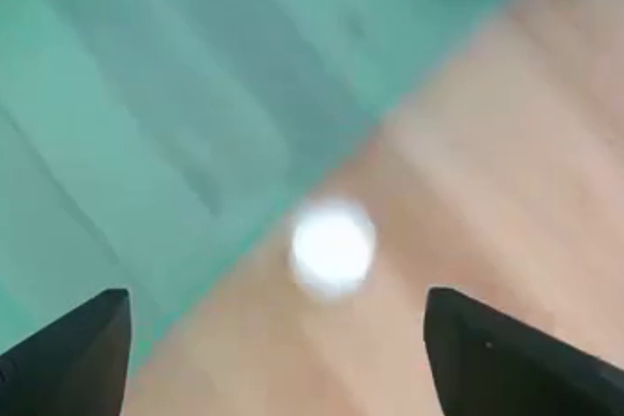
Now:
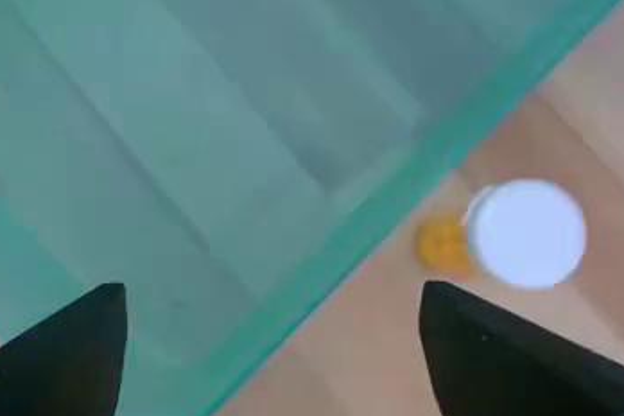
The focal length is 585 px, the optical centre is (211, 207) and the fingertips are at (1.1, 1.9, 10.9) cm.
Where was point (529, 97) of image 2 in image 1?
[376, 139]
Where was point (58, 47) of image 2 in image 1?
[7, 97]
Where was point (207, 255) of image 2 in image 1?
[116, 266]
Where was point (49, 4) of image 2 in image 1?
[2, 63]
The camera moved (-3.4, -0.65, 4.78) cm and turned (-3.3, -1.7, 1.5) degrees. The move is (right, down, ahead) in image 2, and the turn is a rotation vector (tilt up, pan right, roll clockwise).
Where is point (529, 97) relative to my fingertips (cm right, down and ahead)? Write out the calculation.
In image 1: (376, 139)
Lens distortion: small
Without the rotation = (376, 139) rotated by (3.3, 1.7, -1.5) degrees = (394, 99)
Parallax in x = 394 - 529 = -135 px
Pixels from centre = 394 - 211 = 183 px
Depth = (focal length × move right - pixels from centre × move ahead) / parallax = (585 × (-3.4) - 183 × 4.78) / (-135) = (-1989 - 874.74) / (-135) = -2863.74 / (-135) = 21.2 cm
Right of the camera = (x - centre x) × depth / focal length = (529 - 211) × 21.2 / 585 = 11.5 cm
Down from the camera = (y - centre y) × depth / focal length = (97 - 207) × 21.2 / 585 = -4.0 cm
Offset = (right, down, depth) - fingertips = (11.5, -4.0, 21.2) - (1.1, 1.9, 10.9) = (10.4, -5.9, 10.3) cm
Between the fingers? no
